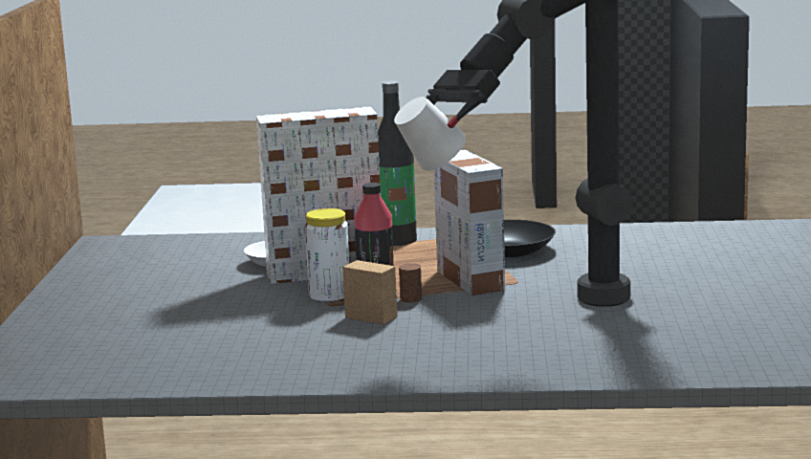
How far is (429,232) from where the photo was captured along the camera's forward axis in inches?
111.28

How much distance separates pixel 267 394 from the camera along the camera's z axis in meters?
2.078

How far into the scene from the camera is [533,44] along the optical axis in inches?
206.86

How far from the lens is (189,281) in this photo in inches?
101.99

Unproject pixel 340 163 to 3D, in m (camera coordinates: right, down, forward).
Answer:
(-0.110, -0.112, 2.522)

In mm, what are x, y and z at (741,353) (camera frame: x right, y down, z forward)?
(492, 181, 2160)

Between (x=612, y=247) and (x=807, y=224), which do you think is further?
(x=807, y=224)

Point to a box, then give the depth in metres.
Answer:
(471, 224), 2.419 metres

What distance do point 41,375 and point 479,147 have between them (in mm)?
4339

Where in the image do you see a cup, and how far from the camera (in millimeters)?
(428,134), 2193 millimeters

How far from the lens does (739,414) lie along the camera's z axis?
356.0 centimetres

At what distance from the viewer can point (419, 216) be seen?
17.621 ft

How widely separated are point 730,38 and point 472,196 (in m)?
1.259

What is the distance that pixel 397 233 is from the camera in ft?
8.992

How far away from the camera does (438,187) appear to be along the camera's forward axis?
252.8cm

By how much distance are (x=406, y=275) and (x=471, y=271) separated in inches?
4.27

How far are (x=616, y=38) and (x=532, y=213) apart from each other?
3.080 metres

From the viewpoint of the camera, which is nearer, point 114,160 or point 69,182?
point 69,182

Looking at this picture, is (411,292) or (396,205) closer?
(411,292)
